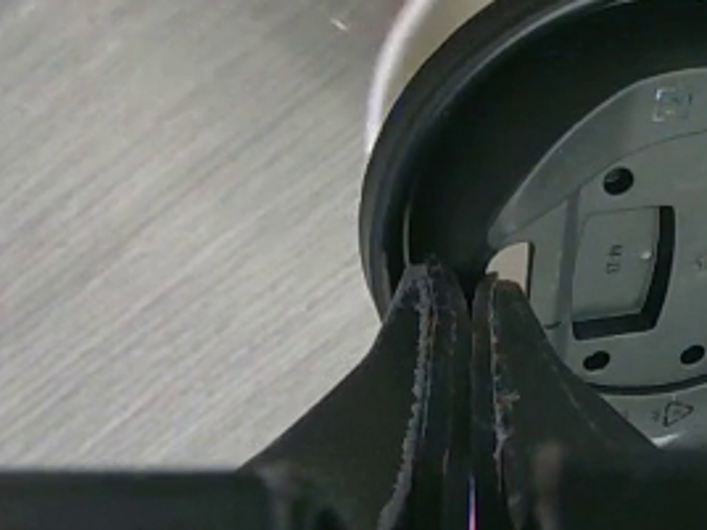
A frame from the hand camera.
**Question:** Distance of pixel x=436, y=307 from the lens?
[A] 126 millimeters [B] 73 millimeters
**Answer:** [A]

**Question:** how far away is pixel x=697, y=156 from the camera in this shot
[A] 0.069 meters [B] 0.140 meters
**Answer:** [B]

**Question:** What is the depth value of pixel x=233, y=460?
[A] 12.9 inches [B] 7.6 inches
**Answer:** [A]

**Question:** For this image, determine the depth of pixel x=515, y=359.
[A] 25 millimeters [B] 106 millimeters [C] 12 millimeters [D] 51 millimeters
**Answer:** [B]

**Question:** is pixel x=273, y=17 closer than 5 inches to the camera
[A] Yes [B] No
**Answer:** [B]

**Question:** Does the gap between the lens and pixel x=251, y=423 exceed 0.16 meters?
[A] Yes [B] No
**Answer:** [A]

